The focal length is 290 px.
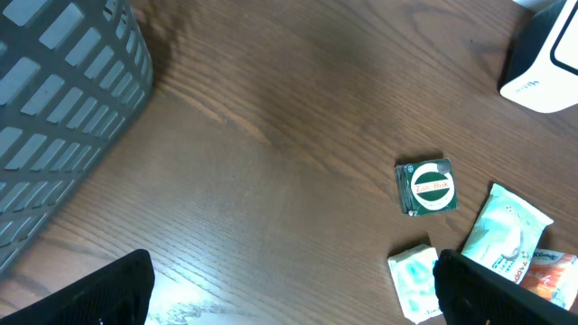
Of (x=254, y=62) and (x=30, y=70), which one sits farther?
(x=254, y=62)

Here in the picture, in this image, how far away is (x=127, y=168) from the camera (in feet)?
1.045

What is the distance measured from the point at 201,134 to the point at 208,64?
0.278 ft

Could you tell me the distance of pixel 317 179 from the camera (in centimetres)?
35.1

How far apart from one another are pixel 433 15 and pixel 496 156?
21.1cm

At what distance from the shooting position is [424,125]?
382mm

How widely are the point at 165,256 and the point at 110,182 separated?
0.100 metres

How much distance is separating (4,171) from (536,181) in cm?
56.5

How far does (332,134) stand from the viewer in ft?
1.183

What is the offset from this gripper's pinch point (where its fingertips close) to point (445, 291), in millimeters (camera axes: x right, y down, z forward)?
(47, 5, -8)

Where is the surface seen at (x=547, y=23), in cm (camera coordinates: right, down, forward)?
(32.2, -17.5, 36.5)

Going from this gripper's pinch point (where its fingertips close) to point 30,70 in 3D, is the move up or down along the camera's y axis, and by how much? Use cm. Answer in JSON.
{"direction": "up", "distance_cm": 8.3}

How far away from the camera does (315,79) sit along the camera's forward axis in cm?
36.4

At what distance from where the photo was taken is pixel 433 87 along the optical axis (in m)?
0.390

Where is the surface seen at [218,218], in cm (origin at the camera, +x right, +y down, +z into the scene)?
(-8.1, 6.1, 32.8)

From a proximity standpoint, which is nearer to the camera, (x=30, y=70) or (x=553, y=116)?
(x=30, y=70)

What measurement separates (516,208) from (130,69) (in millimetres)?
457

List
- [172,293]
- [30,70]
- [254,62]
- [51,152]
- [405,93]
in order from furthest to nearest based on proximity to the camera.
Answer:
[405,93] > [254,62] > [172,293] > [51,152] > [30,70]

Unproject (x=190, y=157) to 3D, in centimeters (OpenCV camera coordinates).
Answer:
(-11.3, -0.6, 33.0)

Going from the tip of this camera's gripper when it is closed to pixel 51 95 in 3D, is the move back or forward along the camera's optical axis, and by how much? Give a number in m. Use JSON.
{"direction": "forward", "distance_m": 0.084}

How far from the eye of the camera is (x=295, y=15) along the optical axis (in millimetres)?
370

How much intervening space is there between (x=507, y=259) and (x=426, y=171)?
137 mm

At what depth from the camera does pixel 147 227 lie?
31.5 cm

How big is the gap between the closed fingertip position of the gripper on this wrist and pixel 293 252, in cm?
25.2

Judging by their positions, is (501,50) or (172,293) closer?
(172,293)

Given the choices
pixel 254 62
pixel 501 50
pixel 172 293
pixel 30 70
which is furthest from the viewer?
pixel 501 50

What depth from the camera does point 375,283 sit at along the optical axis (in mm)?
350
